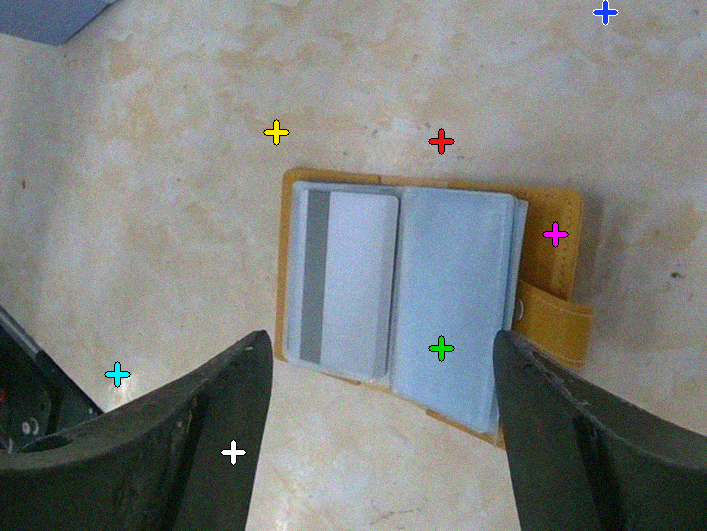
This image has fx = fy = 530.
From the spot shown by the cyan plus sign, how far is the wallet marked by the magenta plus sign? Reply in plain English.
Straight-line distance, the spot shown by the cyan plus sign to the wallet marked by the magenta plus sign: 33.0 cm.
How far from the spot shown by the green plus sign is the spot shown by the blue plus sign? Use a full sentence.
The spot shown by the blue plus sign and the spot shown by the green plus sign are 14.6 cm apart.
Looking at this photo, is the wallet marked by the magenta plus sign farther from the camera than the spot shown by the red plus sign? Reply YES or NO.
NO.
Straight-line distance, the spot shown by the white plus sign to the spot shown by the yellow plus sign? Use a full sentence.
A straight line from the spot shown by the white plus sign to the spot shown by the yellow plus sign would be 21.1 cm long.
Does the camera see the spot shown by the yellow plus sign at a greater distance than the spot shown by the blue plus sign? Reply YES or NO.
YES.
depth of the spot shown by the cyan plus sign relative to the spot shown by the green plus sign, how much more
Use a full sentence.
The distance from the camera to the spot shown by the cyan plus sign exceeds that to the spot shown by the green plus sign by 17.5 cm.
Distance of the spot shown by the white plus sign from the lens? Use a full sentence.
From the lens, the spot shown by the white plus sign is about 11.2 cm away.
